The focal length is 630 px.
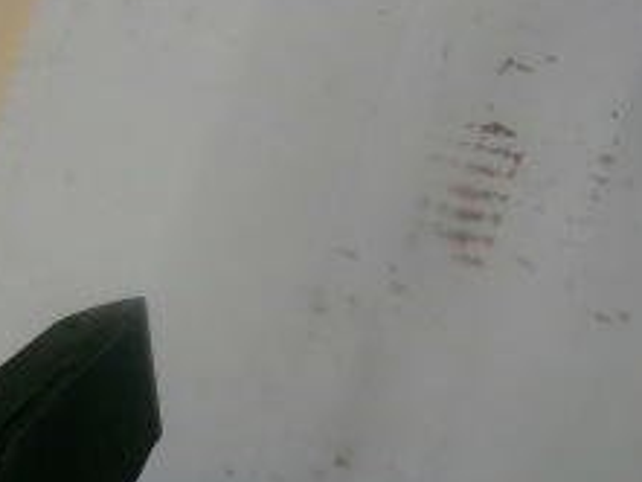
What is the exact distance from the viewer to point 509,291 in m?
0.29

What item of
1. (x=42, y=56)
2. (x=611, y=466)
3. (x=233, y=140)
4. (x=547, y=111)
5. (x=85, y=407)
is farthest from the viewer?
(x=42, y=56)

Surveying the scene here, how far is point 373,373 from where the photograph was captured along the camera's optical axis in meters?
0.30

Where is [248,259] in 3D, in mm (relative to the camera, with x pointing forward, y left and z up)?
(318, 36, -10)

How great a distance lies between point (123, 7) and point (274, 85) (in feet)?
0.31

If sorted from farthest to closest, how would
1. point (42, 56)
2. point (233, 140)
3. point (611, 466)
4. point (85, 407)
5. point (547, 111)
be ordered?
point (42, 56) → point (233, 140) → point (547, 111) → point (611, 466) → point (85, 407)

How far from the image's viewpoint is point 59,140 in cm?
34.7

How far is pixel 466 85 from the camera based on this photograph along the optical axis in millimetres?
311

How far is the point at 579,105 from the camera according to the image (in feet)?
0.98

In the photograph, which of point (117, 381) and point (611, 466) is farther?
point (611, 466)

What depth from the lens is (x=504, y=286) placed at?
0.962 feet

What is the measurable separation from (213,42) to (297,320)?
151mm

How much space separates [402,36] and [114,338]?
271 millimetres

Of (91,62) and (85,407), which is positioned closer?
(85,407)

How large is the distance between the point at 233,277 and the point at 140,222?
5.8 centimetres

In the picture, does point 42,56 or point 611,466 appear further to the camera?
point 42,56

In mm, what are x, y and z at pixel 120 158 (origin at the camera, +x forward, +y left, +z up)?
(339, 103, 42)

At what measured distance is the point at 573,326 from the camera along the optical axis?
0.28 metres

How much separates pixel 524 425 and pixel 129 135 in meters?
0.25

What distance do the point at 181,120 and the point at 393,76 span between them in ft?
0.36

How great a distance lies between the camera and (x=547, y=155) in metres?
0.30

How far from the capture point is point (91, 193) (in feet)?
1.11

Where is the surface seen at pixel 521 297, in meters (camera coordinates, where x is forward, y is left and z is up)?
(0.291, -0.095, -0.027)
